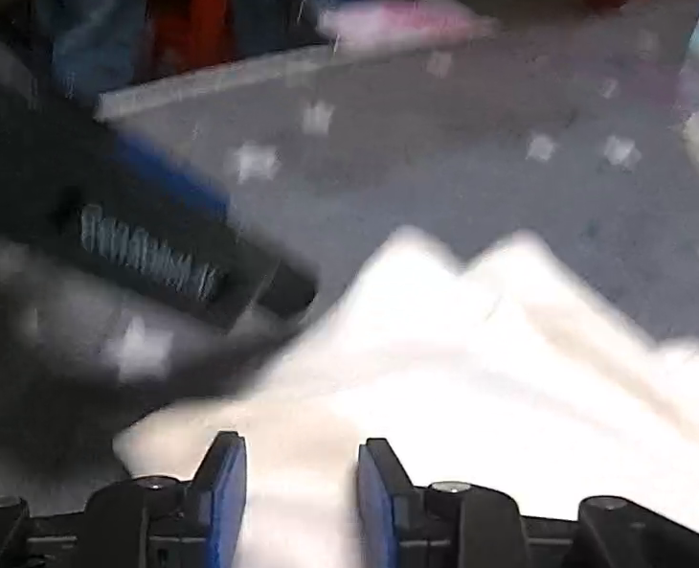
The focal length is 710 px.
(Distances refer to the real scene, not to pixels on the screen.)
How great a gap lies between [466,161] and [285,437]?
21.8 centimetres

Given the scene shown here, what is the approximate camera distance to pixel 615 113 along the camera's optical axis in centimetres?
44.9

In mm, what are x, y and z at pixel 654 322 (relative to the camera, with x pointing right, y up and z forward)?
(123, -15, 266)

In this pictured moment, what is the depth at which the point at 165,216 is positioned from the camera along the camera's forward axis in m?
0.122

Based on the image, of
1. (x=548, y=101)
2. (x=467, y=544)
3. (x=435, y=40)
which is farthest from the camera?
(x=435, y=40)

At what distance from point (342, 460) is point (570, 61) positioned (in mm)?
456

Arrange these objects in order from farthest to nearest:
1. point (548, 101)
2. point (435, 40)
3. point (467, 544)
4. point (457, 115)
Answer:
point (435, 40) → point (548, 101) → point (457, 115) → point (467, 544)

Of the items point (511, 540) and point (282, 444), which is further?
point (282, 444)

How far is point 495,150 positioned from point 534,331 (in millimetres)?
164

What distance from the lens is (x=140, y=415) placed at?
19.4cm

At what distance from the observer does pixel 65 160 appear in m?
0.105

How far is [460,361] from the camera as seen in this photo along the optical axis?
211mm

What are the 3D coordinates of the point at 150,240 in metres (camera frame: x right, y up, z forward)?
(-0.035, 0.008, 0.123)

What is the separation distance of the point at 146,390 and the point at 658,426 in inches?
6.26

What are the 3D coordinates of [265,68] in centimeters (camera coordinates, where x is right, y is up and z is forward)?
(-4.9, 13.0, 41.3)

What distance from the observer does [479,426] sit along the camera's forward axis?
0.191m

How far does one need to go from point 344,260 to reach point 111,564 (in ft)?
0.659

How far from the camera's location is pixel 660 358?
237 millimetres

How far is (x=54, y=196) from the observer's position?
10.8cm

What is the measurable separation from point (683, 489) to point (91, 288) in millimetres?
203

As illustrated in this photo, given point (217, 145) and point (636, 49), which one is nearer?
point (217, 145)

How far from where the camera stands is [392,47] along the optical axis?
47.7 cm

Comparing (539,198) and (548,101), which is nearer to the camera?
(539,198)
